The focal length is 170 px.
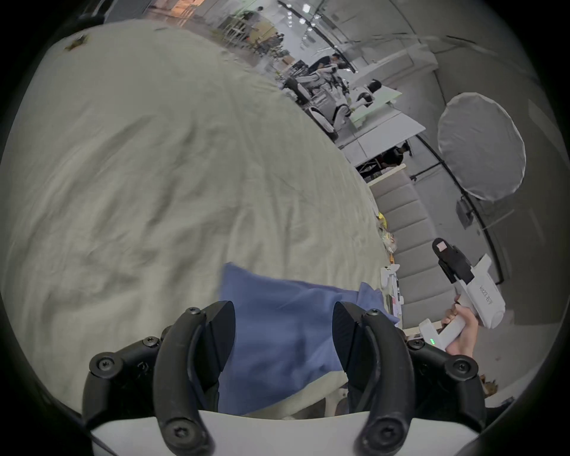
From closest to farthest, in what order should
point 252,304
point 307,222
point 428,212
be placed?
point 252,304, point 307,222, point 428,212

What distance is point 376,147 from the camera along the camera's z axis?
99.55 inches

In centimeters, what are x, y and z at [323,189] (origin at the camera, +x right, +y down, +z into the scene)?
(10.5, -10.7, 45.0)

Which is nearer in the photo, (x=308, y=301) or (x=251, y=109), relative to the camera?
(x=308, y=301)

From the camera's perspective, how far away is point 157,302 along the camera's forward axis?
9.9cm

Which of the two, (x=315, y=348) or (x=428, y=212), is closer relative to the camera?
(x=315, y=348)

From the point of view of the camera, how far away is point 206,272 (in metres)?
0.142

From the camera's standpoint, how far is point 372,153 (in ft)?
8.381

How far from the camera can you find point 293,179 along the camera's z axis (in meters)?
0.342

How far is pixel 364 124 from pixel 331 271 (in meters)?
4.159

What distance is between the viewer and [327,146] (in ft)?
2.495

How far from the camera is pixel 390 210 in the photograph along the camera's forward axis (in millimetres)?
1075

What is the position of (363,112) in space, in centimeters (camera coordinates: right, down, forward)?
(173.2, -255.8, 290.6)

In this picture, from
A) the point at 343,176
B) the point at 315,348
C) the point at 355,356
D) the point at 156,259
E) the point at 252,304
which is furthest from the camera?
the point at 343,176

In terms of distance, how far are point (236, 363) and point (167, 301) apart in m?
0.083

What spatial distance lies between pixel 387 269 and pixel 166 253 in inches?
30.12

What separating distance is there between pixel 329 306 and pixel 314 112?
2.996 metres

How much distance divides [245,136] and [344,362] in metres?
0.340

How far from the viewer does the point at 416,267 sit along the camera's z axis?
80.5cm

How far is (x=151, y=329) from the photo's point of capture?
0.085 metres

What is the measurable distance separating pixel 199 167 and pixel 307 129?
1.992ft

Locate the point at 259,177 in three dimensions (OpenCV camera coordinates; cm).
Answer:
(-4.1, -8.2, 26.0)

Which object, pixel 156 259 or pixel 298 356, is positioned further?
pixel 298 356
